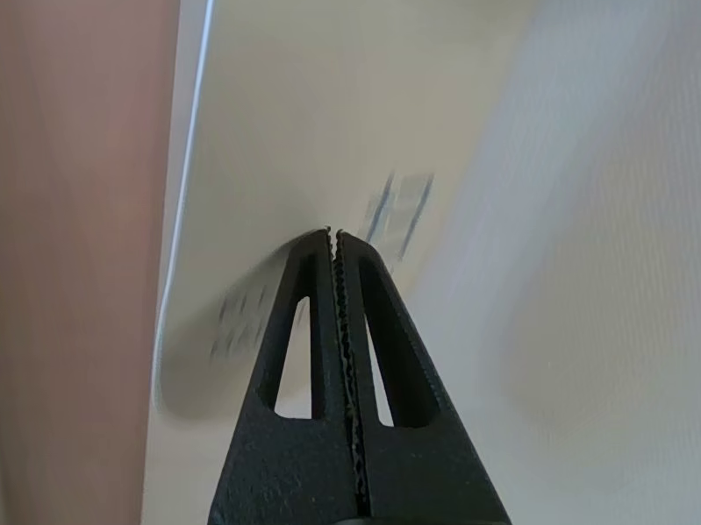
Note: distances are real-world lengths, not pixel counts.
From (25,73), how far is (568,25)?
1.231 ft

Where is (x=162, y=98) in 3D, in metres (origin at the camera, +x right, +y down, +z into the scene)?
(-0.107, -0.093, 0.313)

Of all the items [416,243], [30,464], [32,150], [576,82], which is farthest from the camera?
[30,464]

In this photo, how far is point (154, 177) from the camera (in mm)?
342

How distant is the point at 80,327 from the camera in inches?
18.24

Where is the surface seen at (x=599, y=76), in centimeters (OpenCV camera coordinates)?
(6.1, -4.6, 15.1)

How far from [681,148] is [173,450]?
1.044 feet

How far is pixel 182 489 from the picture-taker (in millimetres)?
358

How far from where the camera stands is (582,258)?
17.0cm

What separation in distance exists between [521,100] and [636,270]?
5.6cm

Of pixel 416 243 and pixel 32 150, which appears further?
pixel 32 150

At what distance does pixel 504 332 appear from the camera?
0.192 meters

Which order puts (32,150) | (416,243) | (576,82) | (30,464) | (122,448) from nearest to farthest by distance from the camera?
1. (576,82)
2. (416,243)
3. (32,150)
4. (122,448)
5. (30,464)

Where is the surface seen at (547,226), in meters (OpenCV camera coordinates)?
(0.056, -0.010, 0.172)

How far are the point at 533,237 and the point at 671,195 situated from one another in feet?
0.117

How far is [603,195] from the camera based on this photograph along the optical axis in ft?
0.528

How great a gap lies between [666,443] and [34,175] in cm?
43.7

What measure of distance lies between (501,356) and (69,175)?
33.7 cm

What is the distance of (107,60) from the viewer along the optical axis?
0.327 metres

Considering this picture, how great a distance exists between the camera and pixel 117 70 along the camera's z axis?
325 mm

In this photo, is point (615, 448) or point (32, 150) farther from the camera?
point (32, 150)

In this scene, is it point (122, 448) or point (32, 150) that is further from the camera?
point (122, 448)

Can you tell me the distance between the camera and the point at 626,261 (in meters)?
0.164
